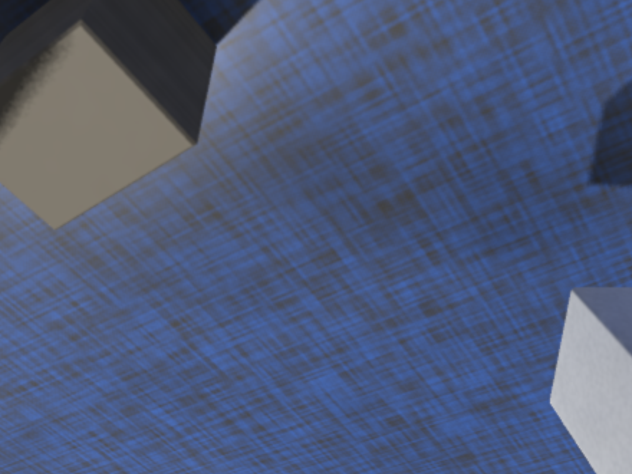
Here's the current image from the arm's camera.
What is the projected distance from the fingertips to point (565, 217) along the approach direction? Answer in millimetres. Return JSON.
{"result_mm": 33}
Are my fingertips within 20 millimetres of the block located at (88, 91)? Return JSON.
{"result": false}
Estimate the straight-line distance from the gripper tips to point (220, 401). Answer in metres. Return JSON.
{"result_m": 0.077}
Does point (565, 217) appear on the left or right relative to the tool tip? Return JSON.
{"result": "right"}
